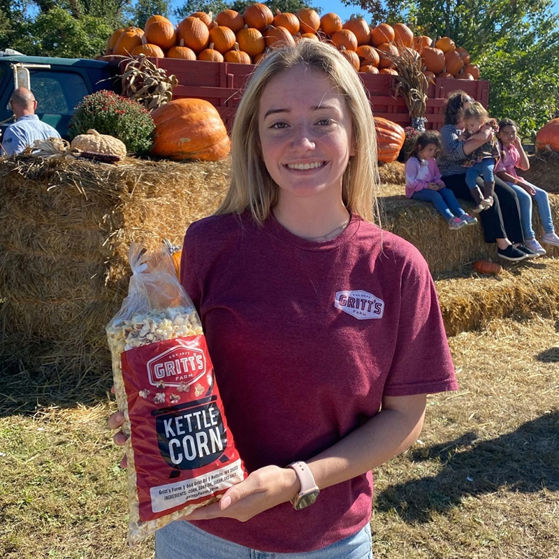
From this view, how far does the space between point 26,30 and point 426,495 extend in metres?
20.1

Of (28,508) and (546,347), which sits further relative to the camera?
(546,347)

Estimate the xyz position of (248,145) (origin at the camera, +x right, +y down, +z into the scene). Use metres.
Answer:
(-0.08, -0.34, 1.39)

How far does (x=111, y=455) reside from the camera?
3.26 metres

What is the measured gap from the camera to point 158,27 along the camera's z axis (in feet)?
25.7

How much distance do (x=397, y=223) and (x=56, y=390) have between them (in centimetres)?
356

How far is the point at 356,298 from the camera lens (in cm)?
122

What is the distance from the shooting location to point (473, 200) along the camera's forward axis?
6473 mm

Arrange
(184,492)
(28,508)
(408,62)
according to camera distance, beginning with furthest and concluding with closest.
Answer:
(408,62)
(28,508)
(184,492)

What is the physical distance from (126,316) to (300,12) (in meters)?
9.52

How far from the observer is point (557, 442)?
348 cm

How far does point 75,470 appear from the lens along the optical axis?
123 inches

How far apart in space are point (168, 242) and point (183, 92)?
20.5 feet

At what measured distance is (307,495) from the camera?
3.58 feet

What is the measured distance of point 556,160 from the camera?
9.00 m

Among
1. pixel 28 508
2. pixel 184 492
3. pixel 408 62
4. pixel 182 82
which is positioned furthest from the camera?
pixel 408 62

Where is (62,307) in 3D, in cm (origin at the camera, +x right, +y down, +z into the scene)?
(-173, 23, 437)

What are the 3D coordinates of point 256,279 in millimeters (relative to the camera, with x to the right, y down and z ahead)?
(-51, 1, 1226)

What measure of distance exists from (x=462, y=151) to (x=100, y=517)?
5.48m

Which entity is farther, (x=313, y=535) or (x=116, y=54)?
(x=116, y=54)

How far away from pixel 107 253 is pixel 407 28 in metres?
8.47

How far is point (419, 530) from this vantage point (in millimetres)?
2672
